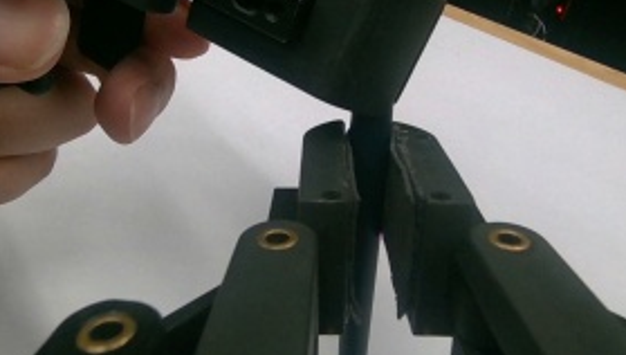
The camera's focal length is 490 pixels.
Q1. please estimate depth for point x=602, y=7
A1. 162 centimeters

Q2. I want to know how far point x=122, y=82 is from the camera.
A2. 12 centimeters

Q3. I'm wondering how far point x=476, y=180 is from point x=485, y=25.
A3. 34 centimeters

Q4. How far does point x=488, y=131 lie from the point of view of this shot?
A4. 31 centimeters

